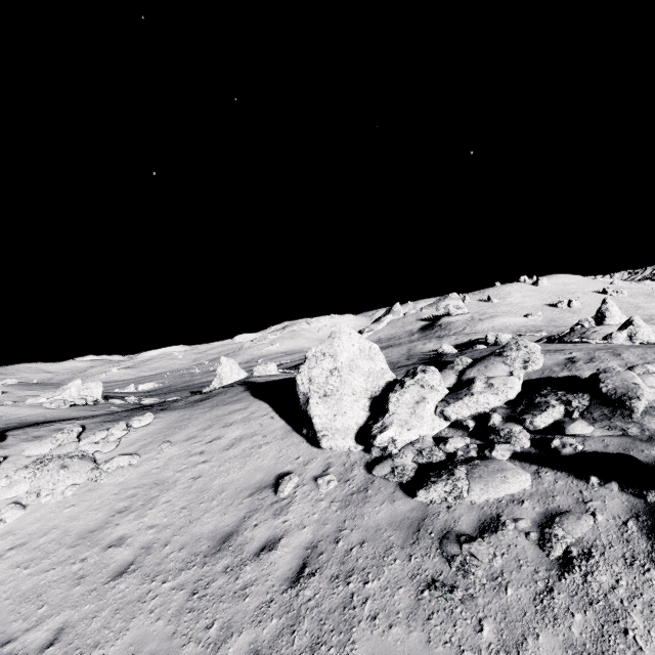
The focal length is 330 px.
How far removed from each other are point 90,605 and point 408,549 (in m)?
6.28

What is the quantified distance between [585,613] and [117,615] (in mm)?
7490

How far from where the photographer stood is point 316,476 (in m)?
8.27

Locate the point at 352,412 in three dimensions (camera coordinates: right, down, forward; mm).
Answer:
(736, 2507, 9609)

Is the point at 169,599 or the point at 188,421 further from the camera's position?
the point at 188,421

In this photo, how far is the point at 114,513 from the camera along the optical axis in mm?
8969

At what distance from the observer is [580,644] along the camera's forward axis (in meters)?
3.64

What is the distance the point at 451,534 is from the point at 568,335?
1235 inches

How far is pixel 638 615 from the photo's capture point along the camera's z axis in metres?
3.70

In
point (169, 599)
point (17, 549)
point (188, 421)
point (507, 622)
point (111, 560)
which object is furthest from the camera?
point (188, 421)

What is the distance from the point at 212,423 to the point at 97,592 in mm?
6666

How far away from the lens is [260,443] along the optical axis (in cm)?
1065

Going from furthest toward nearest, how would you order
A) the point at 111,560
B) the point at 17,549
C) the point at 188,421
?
the point at 188,421, the point at 17,549, the point at 111,560

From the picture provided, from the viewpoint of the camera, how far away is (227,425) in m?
12.6

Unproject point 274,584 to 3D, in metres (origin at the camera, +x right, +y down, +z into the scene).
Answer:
(-0.92, 4.50, 5.72)

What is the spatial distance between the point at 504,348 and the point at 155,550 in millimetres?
10942

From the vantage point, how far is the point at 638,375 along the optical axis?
7043mm

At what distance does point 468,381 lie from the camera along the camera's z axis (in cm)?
973

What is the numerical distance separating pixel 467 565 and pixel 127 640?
5.74 m

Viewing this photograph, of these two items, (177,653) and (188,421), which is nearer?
(177,653)

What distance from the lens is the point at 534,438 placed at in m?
6.96

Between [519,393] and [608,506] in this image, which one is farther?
[519,393]

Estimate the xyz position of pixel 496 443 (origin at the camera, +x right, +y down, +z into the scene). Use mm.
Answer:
(3744, 2567, 7238)
